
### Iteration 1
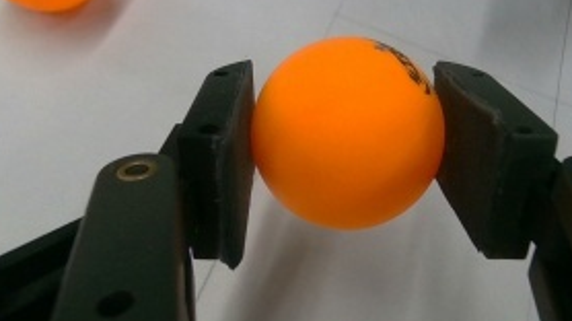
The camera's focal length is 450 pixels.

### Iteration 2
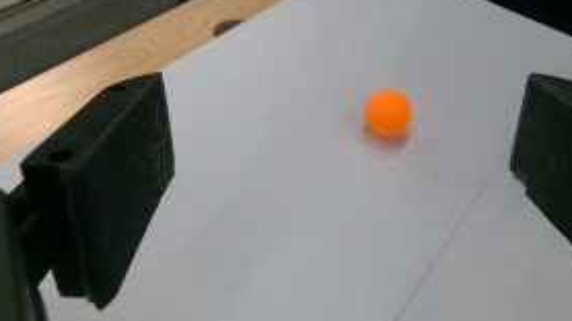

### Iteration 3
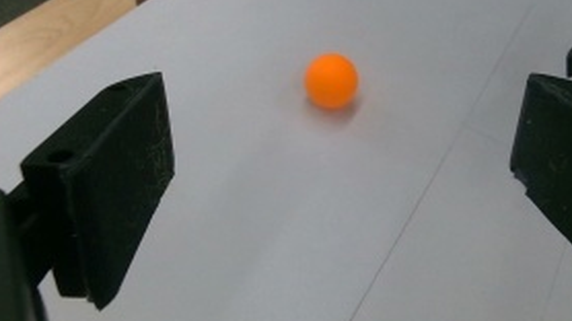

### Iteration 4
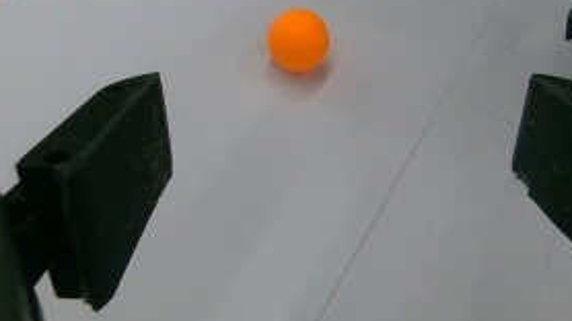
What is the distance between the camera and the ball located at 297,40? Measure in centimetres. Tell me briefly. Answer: About 27.2 cm.

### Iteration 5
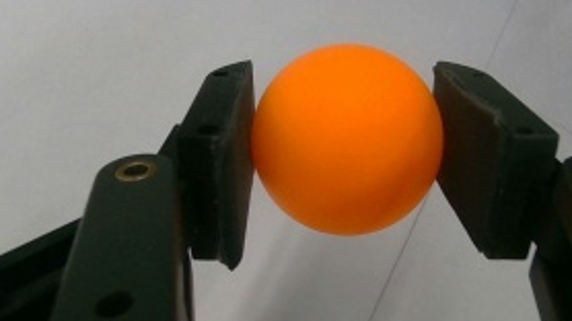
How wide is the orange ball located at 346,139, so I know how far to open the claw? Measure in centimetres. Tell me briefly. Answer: 3.9 cm or so.
